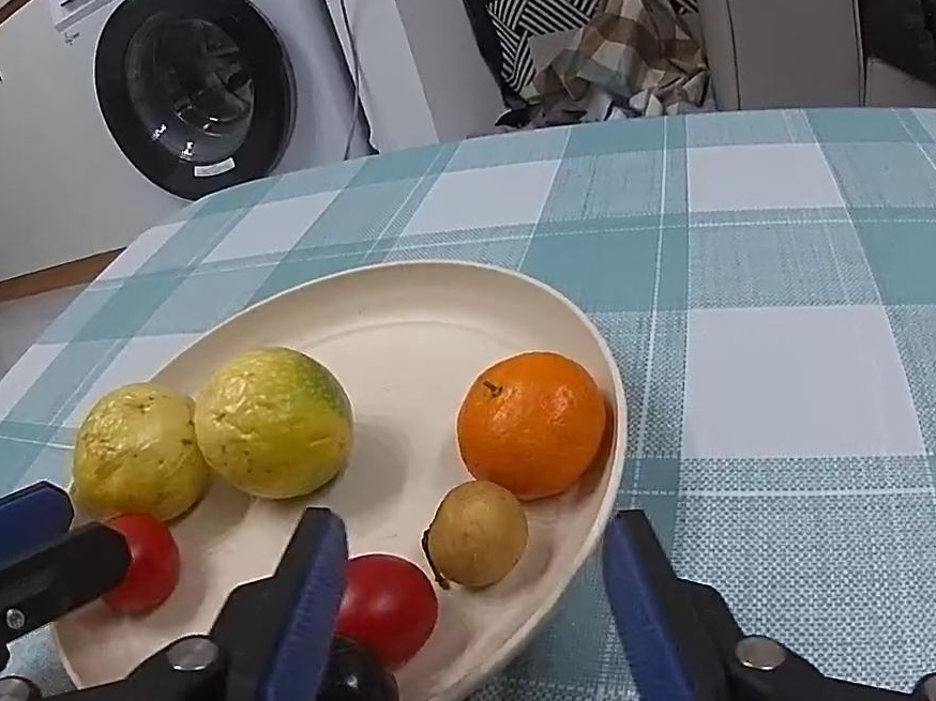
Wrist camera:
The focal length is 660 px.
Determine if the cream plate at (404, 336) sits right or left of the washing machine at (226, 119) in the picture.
right
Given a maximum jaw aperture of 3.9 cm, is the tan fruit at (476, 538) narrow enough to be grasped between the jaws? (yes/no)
Yes
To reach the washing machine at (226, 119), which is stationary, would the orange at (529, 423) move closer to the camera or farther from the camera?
farther
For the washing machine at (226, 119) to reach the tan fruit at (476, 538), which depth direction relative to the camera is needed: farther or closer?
closer
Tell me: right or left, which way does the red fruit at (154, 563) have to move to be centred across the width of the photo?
right
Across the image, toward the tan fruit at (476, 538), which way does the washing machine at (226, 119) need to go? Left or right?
right
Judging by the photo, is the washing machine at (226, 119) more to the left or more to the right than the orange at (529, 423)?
left
